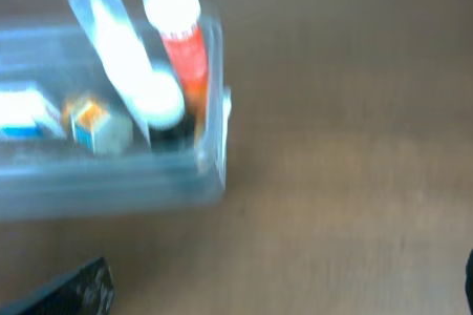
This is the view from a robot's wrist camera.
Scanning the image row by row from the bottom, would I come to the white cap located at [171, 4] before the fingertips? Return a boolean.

False

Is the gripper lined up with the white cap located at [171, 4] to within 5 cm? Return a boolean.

False

